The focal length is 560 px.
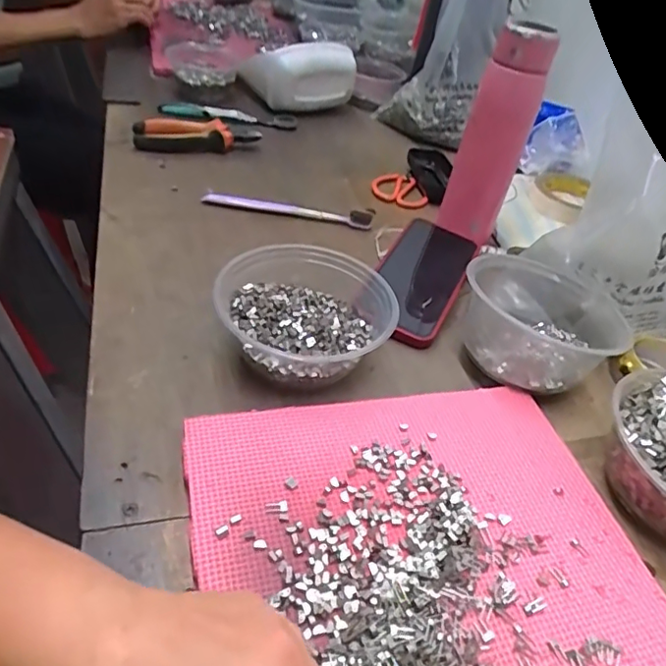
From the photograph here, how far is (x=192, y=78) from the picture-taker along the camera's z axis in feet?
2.834

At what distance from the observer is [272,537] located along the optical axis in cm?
32.3

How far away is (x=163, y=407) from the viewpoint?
1.323ft

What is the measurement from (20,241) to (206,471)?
2.315 feet

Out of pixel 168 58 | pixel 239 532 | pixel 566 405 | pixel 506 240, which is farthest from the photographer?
pixel 168 58

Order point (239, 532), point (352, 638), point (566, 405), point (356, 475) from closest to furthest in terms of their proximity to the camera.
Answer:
1. point (352, 638)
2. point (239, 532)
3. point (356, 475)
4. point (566, 405)

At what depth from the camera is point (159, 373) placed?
42.1 cm

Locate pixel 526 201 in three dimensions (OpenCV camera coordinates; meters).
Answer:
(0.237, -0.161, 0.692)

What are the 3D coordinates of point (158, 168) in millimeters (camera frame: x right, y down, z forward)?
(-207, -195, 669)

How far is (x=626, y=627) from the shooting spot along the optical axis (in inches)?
12.62

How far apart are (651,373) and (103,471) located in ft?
1.296

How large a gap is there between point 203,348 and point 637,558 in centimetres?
33.3

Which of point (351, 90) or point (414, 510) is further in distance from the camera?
point (351, 90)

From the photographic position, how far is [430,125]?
815mm

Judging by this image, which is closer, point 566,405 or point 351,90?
point 566,405

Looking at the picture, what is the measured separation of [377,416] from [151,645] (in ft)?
0.738

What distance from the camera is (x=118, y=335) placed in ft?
1.472

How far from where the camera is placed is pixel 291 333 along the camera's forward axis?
422mm

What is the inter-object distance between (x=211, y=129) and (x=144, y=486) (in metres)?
0.508

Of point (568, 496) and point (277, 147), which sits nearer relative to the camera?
point (568, 496)

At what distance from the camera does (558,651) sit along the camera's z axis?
303 millimetres

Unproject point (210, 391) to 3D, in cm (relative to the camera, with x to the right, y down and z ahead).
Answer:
(-9.2, 4.4, 42.4)

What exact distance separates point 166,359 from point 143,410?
0.050m
